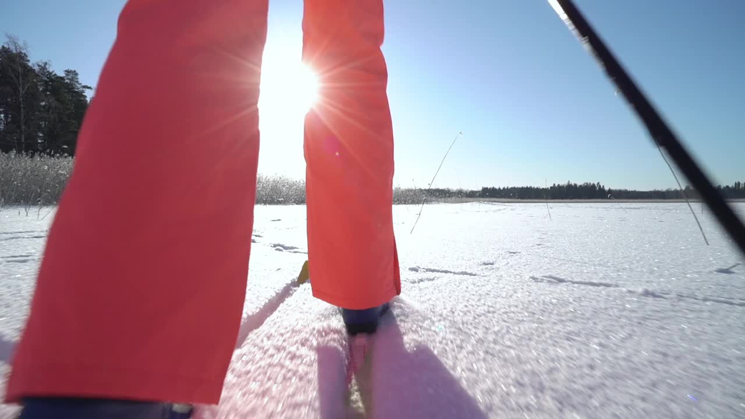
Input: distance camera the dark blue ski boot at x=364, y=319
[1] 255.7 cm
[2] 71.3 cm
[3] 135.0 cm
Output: [2]
